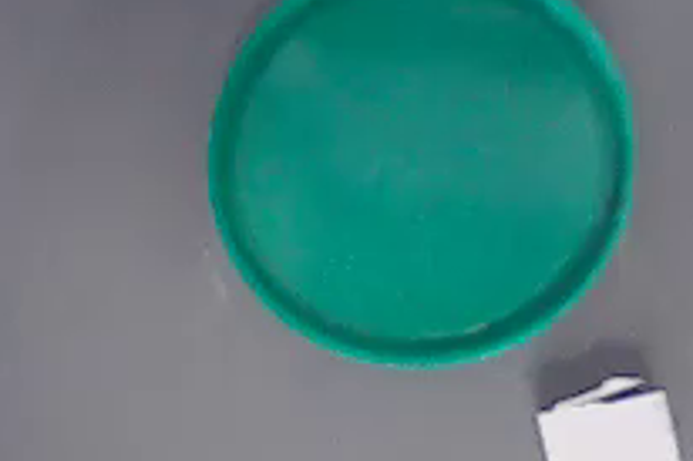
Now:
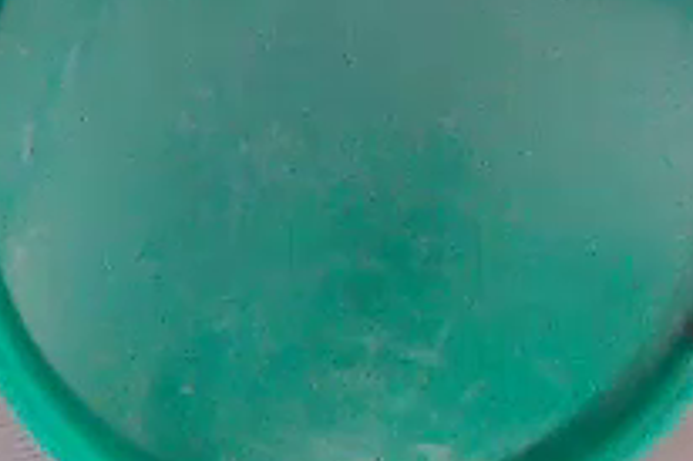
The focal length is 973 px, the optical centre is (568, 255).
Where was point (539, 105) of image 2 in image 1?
[509, 135]
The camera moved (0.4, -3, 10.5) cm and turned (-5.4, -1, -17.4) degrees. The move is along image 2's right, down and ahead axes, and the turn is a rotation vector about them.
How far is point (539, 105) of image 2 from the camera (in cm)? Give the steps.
Same point in image 1: (509, 135)
Lens distortion: small
Without the rotation = (509, 135) rotated by (5.4, 1, 17.4) degrees = (578, 32)
Disparity in y = 32 - 105 = -73 px
Pixels from centre = 32 - 255 = -223 px
Depth = (focal length * move down - pixels from centre * move ahead) / disparity = (973 * (-3) - (-223) * 10.5) / (-73) = (-2919 - (-2341.5)) / (-73) = -577.5 / (-73) = 7.9 cm
